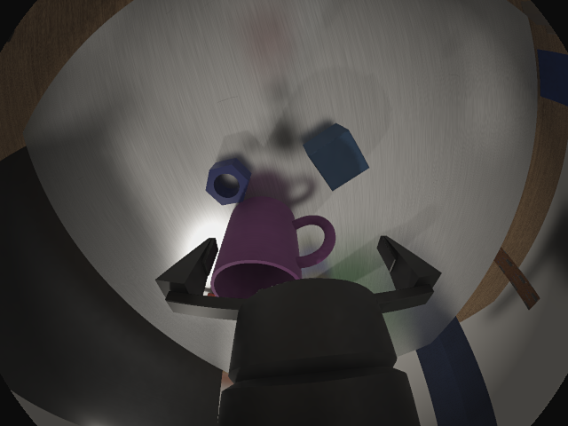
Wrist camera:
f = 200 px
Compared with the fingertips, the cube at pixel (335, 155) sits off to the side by 0.031 metres to the right.
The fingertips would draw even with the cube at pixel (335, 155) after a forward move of 0.061 metres.
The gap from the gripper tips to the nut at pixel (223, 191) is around 0.113 metres.
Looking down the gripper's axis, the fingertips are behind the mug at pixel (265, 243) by 0.027 metres.
